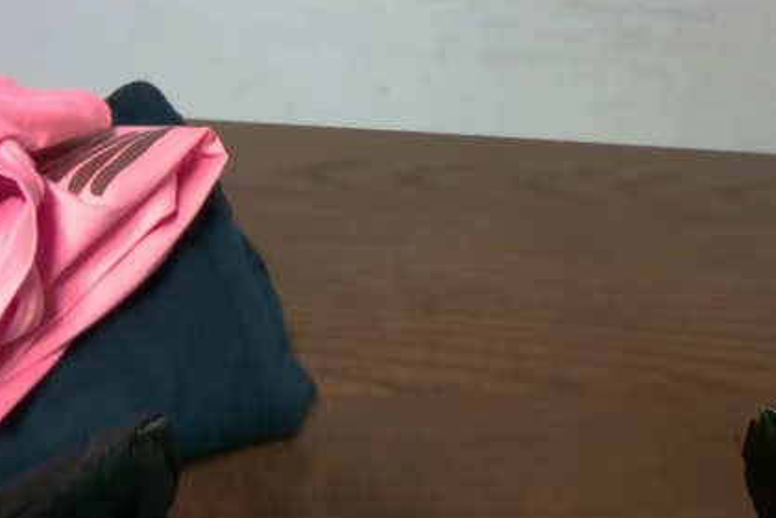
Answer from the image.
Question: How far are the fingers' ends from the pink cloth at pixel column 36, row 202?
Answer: Around 204 millimeters, I'd say.

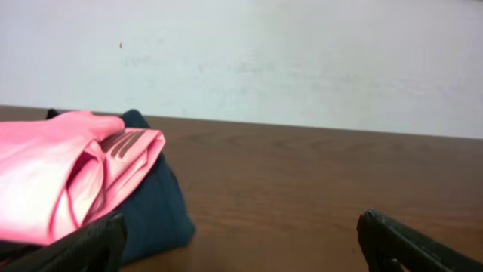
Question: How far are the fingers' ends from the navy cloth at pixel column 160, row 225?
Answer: Around 223 millimeters, I'd say.

